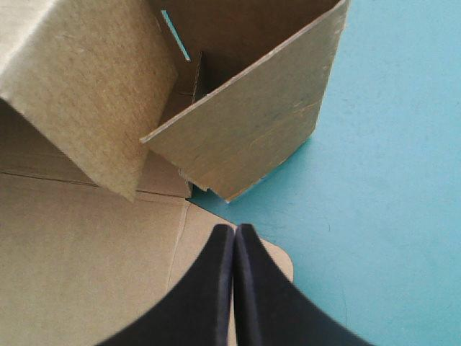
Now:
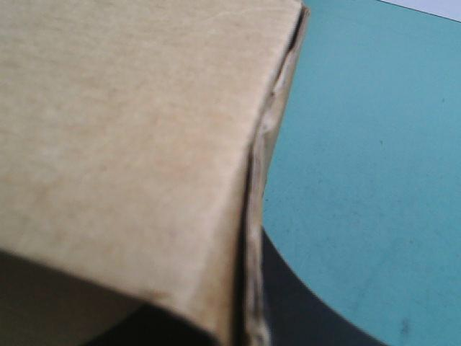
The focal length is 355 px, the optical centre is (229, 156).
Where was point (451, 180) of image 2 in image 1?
out of view
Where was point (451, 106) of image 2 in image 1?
out of view
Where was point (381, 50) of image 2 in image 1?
out of view
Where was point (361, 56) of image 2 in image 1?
out of view
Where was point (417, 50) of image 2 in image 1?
out of view
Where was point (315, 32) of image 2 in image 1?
out of view
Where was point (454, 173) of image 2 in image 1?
out of view
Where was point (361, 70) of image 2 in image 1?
out of view
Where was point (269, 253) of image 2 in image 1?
on the gripper
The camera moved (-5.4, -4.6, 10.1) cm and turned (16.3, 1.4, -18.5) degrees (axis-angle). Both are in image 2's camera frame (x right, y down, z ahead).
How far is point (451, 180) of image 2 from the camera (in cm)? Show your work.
Match in image 1: out of view, so can't triangulate
Depth ≈ 28.6 cm
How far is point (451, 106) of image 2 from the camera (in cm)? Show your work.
Match in image 1: out of view, so can't triangulate
Depth ≈ 33.0 cm
